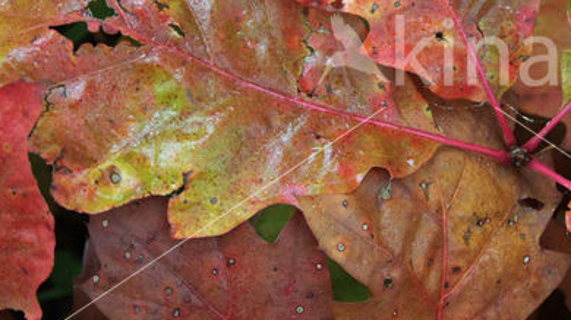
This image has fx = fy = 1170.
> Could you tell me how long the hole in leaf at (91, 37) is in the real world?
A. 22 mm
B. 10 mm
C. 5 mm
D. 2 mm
A
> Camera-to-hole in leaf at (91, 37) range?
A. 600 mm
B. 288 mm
B
